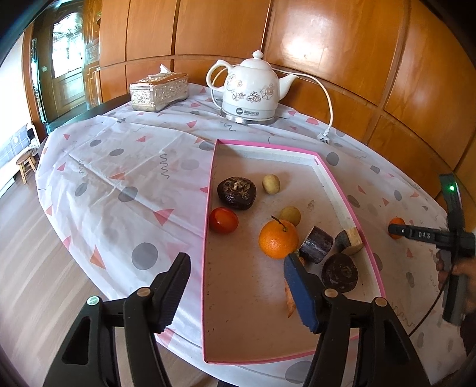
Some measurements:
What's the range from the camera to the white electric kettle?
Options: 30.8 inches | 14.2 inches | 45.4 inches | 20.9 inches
14.2 inches

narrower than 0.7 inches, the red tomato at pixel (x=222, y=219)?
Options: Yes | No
No

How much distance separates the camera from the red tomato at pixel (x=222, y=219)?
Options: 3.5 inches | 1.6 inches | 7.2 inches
7.2 inches

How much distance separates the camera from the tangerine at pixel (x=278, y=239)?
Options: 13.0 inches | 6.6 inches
6.6 inches

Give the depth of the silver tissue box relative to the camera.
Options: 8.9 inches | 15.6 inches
15.6 inches

